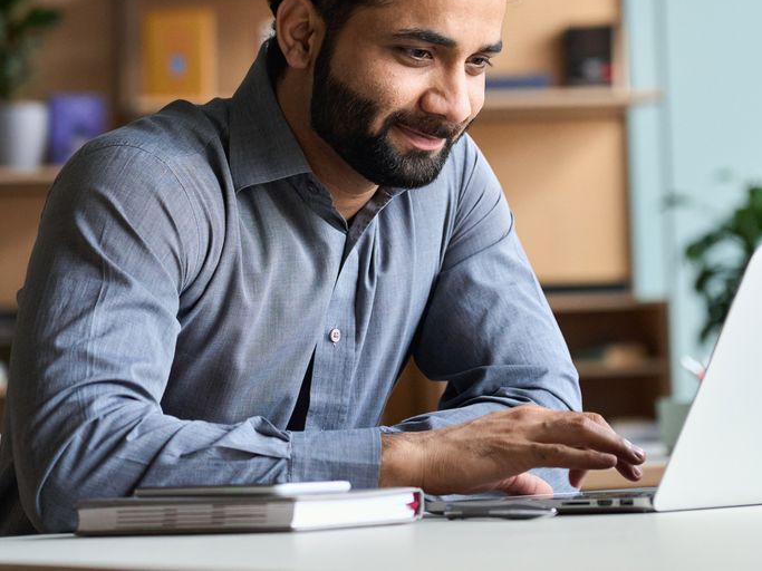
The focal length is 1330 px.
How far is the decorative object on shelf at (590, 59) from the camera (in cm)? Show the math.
Opposite edges: (586, 26), (586, 85)
Physical size ≈ 17.4 cm
Apparent size = 85 - 26 = 59 px
Distance from the camera = focal length * physical size / apparent size = 1330 * 17.4 / 59 = 392.2 cm
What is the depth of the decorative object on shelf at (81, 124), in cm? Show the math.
Opposite edges: (62, 93), (62, 164)
Physical size ≈ 20.3 cm
Apparent size = 164 - 93 = 71 px
Distance from the camera = focal length * physical size / apparent size = 1330 * 20.3 / 71 = 380.3 cm
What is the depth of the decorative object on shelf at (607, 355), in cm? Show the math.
Opposite edges: (574, 358), (648, 353)
Physical size ≈ 21.1 cm
Apparent size = sqrt((648 - 574)^2 + (358 - 353)^2) = 74 px
Distance from the camera = focal length * physical size / apparent size = 1330 * 21.1 / 74 = 379.2 cm
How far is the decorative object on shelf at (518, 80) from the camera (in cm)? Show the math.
Opposite edges: (485, 83), (551, 80)
Physical size ≈ 18.8 cm
Apparent size = sqrt((551 - 485)^2 + (83 - 80)^2) = 66 px
Distance from the camera = focal length * physical size / apparent size = 1330 * 18.8 / 66 = 378.8 cm
